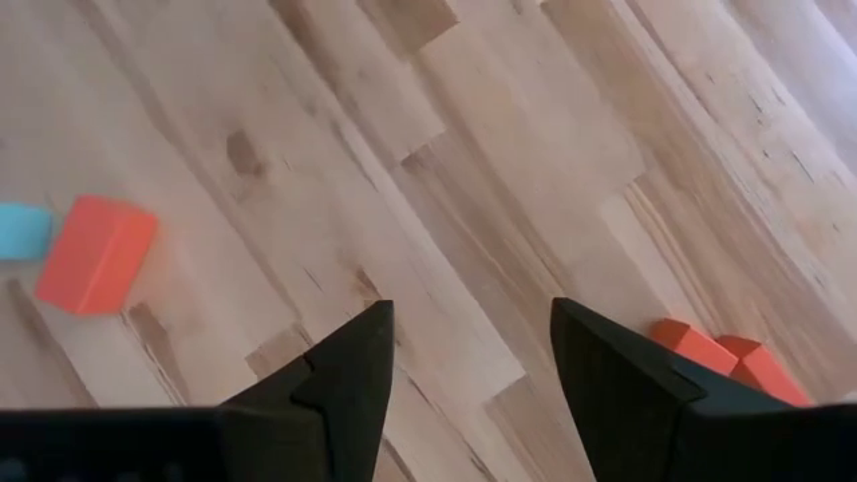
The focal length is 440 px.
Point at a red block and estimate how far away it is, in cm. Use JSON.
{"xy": [102, 243], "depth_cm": 23.2}
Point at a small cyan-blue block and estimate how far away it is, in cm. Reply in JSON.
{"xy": [24, 220], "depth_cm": 24.6}
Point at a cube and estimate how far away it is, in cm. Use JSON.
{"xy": [757, 370], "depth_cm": 22.2}
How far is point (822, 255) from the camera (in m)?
0.253
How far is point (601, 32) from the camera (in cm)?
26.1
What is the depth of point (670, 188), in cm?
25.6
